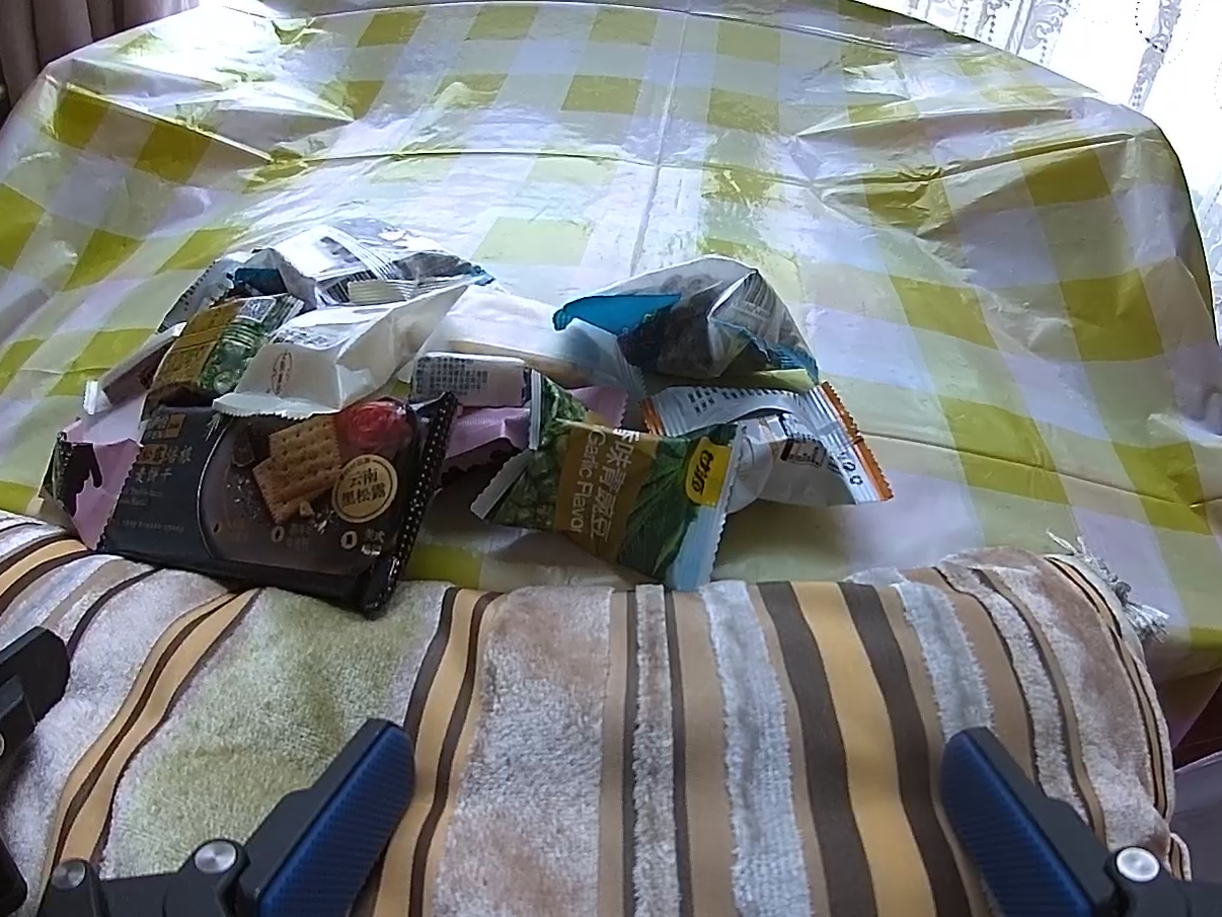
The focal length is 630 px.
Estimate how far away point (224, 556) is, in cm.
13.9
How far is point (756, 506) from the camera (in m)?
0.203
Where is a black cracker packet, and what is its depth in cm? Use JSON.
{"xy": [311, 507], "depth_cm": 14.4}
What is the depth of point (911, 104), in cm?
37.2
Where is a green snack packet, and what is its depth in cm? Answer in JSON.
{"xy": [643, 502], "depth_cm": 17.3}
